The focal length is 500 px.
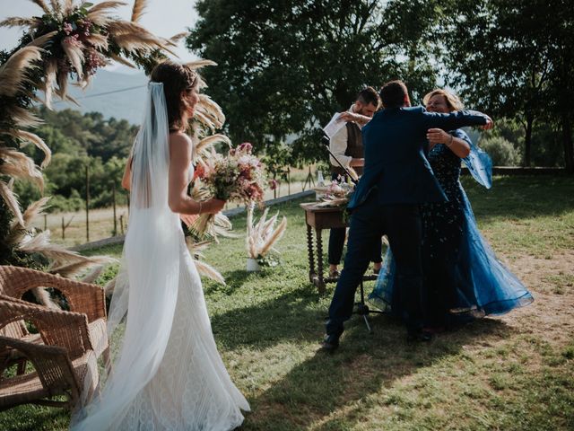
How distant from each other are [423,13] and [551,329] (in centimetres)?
1788

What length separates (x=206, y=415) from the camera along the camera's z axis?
10.4 feet

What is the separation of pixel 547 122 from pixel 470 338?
69.4 feet

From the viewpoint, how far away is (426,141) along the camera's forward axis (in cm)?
450

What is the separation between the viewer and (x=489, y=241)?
859 cm

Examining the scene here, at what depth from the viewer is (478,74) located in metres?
22.4

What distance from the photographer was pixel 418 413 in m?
3.41

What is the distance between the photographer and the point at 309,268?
6.88 meters

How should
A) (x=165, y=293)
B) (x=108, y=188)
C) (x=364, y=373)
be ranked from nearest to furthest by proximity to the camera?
1. (x=165, y=293)
2. (x=364, y=373)
3. (x=108, y=188)

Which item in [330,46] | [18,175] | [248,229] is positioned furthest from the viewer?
[330,46]

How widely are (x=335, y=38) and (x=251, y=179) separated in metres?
18.9

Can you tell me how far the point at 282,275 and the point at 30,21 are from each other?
4424 mm

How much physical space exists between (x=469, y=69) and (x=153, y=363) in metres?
22.3

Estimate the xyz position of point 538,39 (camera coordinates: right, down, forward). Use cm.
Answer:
(1031, -722, 2052)

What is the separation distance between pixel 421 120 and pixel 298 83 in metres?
15.0

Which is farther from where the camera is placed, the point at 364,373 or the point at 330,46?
the point at 330,46

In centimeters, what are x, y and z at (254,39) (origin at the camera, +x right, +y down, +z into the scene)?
(-133, -718, 2039)

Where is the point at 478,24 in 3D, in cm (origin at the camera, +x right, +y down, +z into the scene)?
(833, -829, 2178)

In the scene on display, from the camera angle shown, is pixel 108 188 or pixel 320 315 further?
pixel 108 188

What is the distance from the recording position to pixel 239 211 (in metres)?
16.2

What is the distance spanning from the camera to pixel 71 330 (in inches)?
126

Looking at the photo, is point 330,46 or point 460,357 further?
point 330,46

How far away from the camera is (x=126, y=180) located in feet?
11.6
